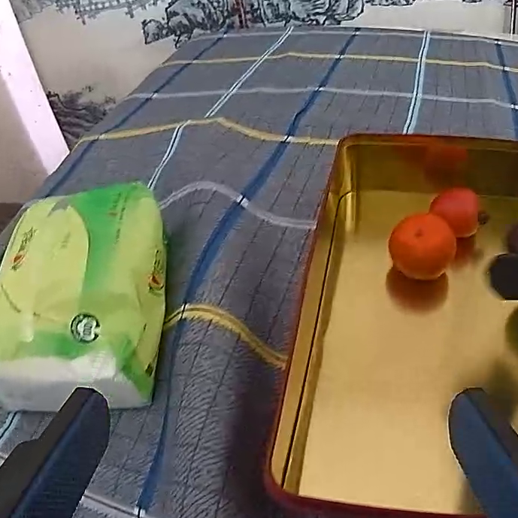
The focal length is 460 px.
**From the camera's viewpoint, would 'go right of the green tissue pack' be a good hint for finding the red fruit at (422, 245)?**
yes

**Would a robot that believes the red fruit at (422, 245) is further right than the green tissue pack in this view be mistaken?**
no

